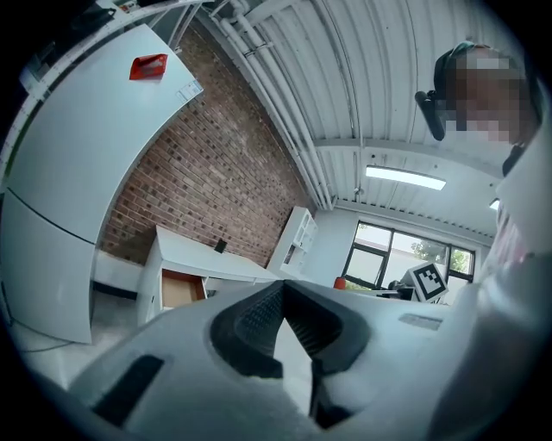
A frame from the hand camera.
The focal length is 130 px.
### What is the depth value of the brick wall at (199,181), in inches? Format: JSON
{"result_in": 42.9}

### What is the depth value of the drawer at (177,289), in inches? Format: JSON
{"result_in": 25.4}

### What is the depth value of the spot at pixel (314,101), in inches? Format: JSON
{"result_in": 54.1}

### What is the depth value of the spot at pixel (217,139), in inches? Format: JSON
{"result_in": 43.6}

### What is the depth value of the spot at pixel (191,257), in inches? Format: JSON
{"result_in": 29.5}

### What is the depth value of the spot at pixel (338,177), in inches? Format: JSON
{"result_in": 103.3}

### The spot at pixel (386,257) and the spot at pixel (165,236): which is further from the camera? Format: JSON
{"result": "spot at pixel (386,257)"}

